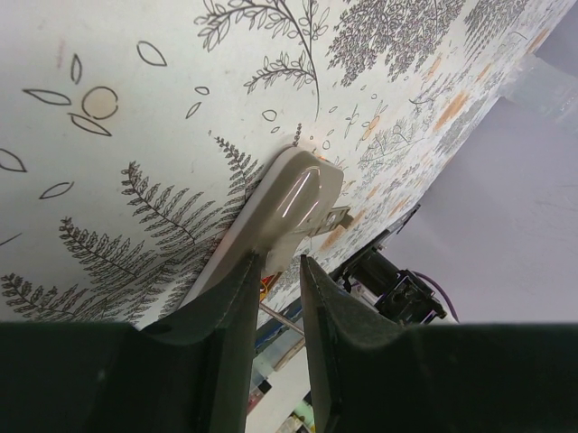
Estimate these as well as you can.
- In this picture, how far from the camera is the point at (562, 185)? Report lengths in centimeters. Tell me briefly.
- Its depth is about 65.1 cm.
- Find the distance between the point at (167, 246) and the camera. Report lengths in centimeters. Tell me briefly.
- Its depth is about 12.3 cm.
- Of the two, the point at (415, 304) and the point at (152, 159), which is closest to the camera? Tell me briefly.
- Pretty sure it's the point at (152, 159).
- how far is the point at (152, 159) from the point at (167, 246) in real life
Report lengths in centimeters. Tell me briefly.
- Roughly 4.2 cm in a straight line.
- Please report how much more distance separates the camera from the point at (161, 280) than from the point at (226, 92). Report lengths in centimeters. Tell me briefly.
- Roughly 4.2 cm.
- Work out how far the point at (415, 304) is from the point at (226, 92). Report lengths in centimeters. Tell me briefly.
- Estimated: 52.6 cm.
